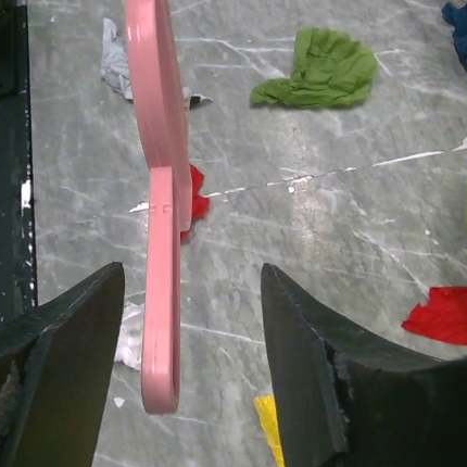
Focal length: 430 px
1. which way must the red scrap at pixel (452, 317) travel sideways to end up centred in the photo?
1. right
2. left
2
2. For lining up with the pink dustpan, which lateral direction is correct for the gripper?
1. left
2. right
1
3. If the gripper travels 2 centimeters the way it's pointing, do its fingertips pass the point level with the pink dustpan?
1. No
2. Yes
1
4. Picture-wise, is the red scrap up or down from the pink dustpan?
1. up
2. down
2
